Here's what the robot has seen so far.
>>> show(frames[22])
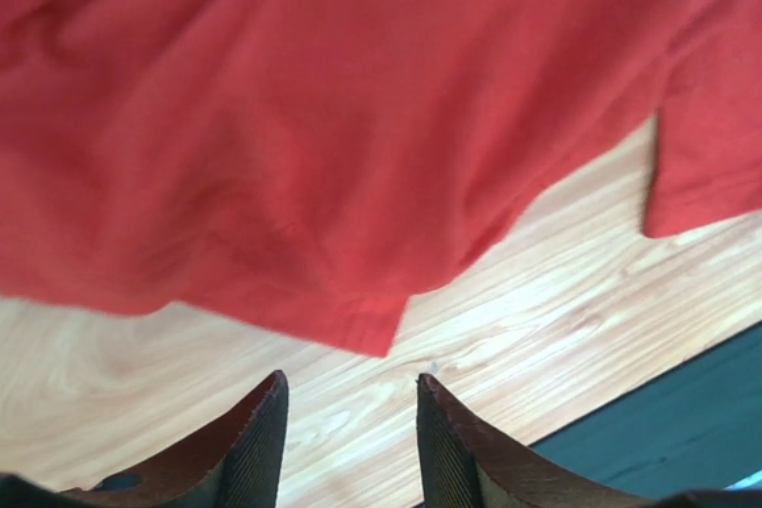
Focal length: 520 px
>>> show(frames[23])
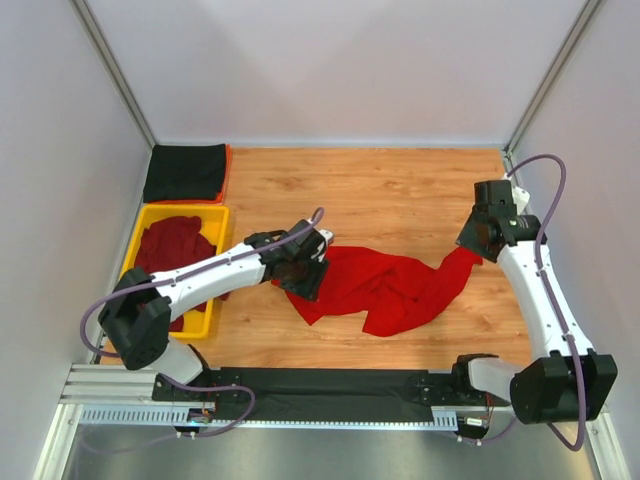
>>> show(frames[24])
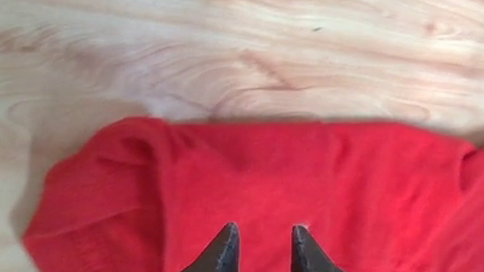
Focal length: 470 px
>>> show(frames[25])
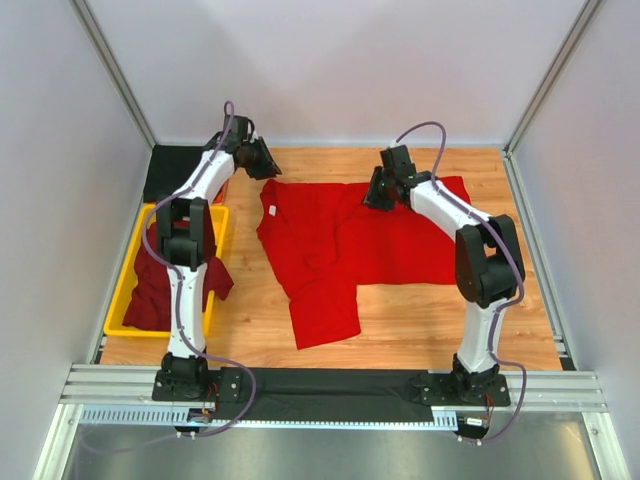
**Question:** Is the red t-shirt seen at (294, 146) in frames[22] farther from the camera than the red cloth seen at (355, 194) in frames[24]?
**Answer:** No

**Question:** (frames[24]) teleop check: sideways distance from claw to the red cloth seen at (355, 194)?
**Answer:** 5.1 cm right

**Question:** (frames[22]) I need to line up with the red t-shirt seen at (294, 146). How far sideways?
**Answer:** 2.1 cm left

